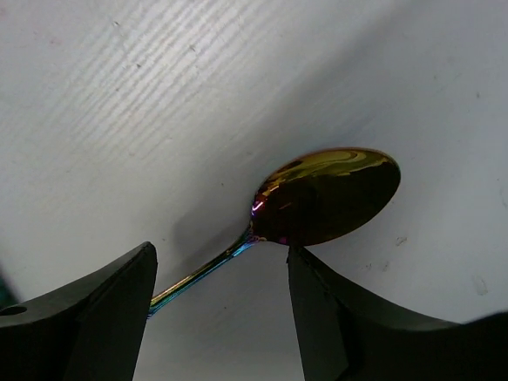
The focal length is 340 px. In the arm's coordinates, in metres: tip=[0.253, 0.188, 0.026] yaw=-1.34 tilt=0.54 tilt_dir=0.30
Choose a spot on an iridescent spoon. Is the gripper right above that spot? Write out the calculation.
Iridescent spoon: pixel (322, 195)
Spot straight below the gripper: (226, 234)
Error right in the image ≈ 0.041 m
Error up in the image ≈ 0.026 m
Image right, in the arm's axes = (cos(yaw), sin(yaw)) = (cos(-1.34), sin(-1.34)) = (0.229, -0.973)
Image up, in the arm's axes = (-sin(yaw), cos(yaw)) = (0.973, 0.229)
Move = error right · image right + error up · image up = 0.041 · (0.229, -0.973) + 0.026 · (0.973, 0.229) = (0.035, -0.034) m
Target = tip + move = (0.253, 0.188) + (0.035, -0.034) = (0.288, 0.154) m
Length of the move = √(0.035² + (-0.034)²) = 0.049 m
Lined up (within 0.02 m)? 0.049 ≥ 0.02, so no
